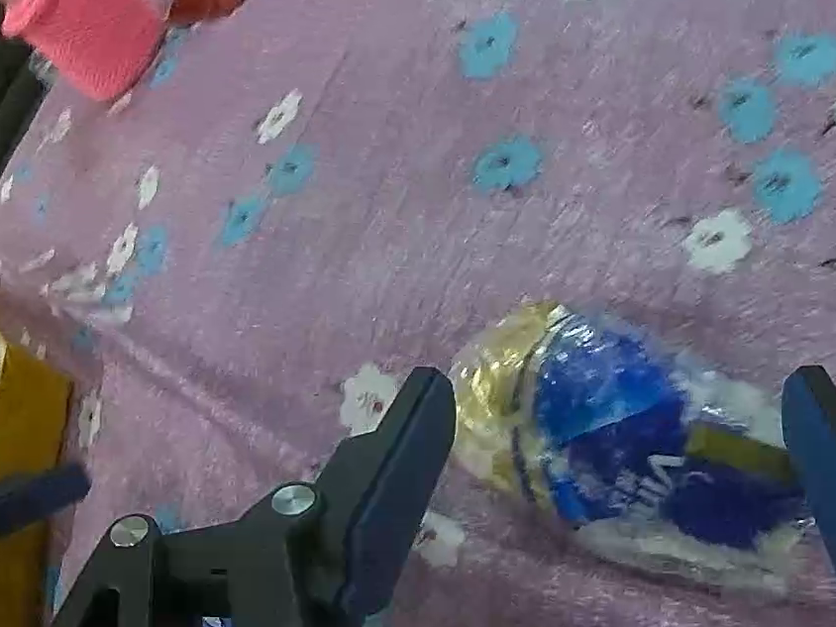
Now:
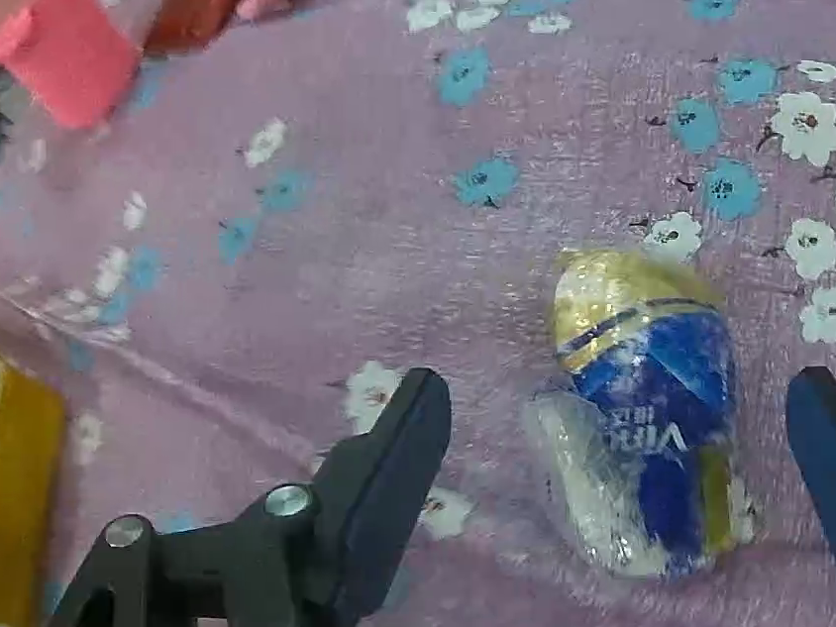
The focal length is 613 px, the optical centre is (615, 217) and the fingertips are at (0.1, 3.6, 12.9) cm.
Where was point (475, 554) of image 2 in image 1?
[490, 556]
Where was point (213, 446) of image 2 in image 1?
[204, 443]
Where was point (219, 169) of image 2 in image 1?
[232, 145]
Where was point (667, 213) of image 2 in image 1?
[711, 211]
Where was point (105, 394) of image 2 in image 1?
[107, 378]
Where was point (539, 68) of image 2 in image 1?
[572, 38]
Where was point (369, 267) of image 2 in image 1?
[375, 258]
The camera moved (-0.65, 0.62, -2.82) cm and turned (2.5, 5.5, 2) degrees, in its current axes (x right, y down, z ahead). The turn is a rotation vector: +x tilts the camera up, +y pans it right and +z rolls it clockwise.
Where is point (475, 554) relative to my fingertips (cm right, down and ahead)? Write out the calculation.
Same point in image 1: (490, 556)
Lens distortion: too large to triangulate
Depth ≈ 15.1 cm
Right of the camera ≈ -3.9 cm
Down from the camera ≈ 9.5 cm
Offset = (right, down, depth) − fingertips = (-3.9, 9.5, 15.1) − (0.1, 3.6, 12.9) = (-4.0, 5.9, 2.2) cm
Between the fingers? no
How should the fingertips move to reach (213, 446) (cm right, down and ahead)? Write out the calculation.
Same point in image 1: (204, 443)
Lens distortion: significant, but it mostly cancels in the depth
With the camera's turn undone = (204, 443) rotated by (-2.5, -5.5, -2) degrees = (113, 509)
Shift in x = 113 − 213 = -100 px
Pixels from centre = 113 − 615 = -502 px
Depth = (focal length × move right − pixels from centre × move ahead) / shift = (613 × (-0.65) − (-502) × (-2.82)) / (-100) = (-398.45 − 1415.64) / (-100) = -1814.09 / (-100) = 18.1 cm
Right of the camera ≈ -15.0 cm
Down from the camera ≈ 8.6 cm
Offset = (right, down, depth) − fingertips = (-15.0, 8.6, 18.1) − (0.1, 3.6, 12.9) = (-15.1, 5.0, 5.2) cm
Between the fingers? no
